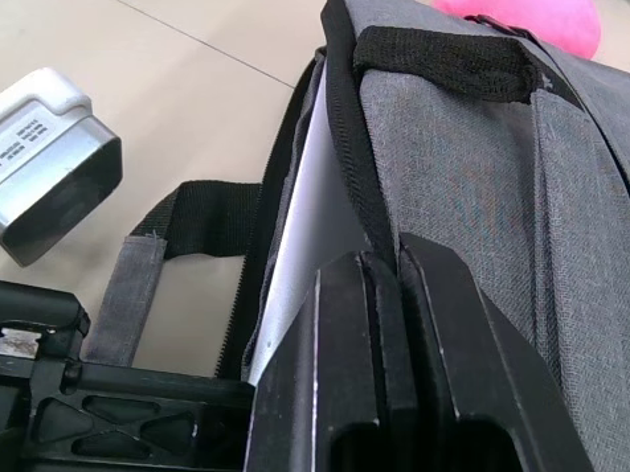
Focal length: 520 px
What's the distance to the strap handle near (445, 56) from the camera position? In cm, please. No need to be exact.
13cm
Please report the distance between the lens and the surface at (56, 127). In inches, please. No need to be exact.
6in
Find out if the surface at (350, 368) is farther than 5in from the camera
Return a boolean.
False
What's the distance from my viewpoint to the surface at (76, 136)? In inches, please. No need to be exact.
6in
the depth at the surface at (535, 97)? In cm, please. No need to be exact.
13cm
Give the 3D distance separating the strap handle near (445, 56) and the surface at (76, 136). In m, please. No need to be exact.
0.10m
